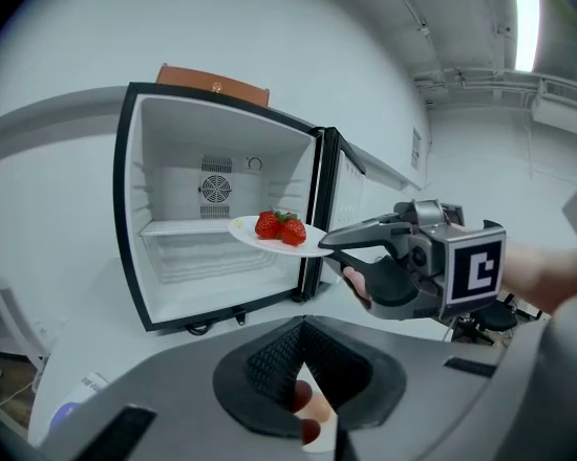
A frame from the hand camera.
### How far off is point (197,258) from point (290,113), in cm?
80.6 centimetres.

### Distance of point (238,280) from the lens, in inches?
17.5 inches.

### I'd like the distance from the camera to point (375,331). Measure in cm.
7.1 centimetres.

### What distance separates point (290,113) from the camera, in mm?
733 millimetres.

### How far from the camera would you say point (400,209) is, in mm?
173 millimetres.

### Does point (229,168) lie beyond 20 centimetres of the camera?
Yep.

